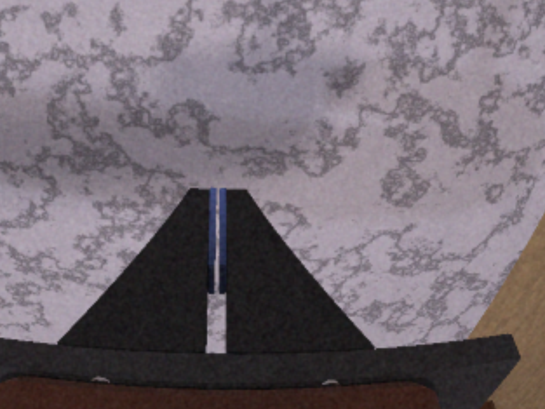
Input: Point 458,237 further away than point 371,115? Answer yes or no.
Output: yes
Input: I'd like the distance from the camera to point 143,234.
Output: 33.9 cm
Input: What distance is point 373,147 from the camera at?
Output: 31.4 cm
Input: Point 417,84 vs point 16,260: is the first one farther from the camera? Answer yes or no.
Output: no
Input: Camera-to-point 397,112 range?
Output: 29.8 cm
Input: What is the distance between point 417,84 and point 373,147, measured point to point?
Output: 4.9 cm
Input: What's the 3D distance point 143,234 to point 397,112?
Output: 18.4 cm
